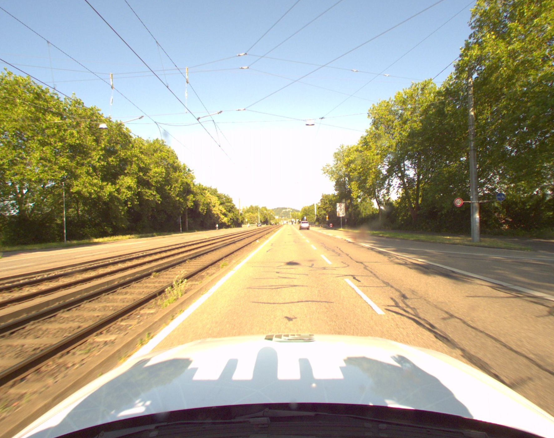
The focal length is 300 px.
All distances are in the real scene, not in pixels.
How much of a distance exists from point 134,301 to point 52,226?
131 ft

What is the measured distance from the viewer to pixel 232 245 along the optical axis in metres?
23.0

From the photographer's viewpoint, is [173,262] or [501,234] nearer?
[173,262]

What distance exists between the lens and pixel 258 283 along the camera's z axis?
7710 millimetres

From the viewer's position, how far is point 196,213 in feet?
250

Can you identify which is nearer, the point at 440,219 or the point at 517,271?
the point at 517,271

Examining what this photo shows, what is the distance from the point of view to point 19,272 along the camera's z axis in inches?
458

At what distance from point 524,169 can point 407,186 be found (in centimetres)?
1511

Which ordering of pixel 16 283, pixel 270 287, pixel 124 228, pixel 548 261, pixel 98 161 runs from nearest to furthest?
pixel 270 287 → pixel 16 283 → pixel 548 261 → pixel 98 161 → pixel 124 228

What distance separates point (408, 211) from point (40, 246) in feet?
149

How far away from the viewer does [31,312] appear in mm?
6027

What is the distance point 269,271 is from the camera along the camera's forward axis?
9.33m

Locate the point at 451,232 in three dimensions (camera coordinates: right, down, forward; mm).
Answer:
(18446, 1429, 31340)

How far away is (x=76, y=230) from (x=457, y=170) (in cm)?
4488

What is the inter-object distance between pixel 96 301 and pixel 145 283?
2.00 meters

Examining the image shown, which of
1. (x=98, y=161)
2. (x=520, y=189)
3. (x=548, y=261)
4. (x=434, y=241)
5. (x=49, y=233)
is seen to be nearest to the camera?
(x=548, y=261)

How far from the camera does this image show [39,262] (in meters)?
16.1

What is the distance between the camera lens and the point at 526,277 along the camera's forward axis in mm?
7562

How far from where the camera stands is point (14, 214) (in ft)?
108

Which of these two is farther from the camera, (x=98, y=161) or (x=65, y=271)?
(x=98, y=161)

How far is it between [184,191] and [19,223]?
36837 millimetres

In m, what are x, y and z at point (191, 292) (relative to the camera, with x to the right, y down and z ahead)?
(-1.72, 1.47, 6.16)

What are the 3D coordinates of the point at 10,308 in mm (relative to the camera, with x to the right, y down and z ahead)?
(-5608, 1864, 6541)
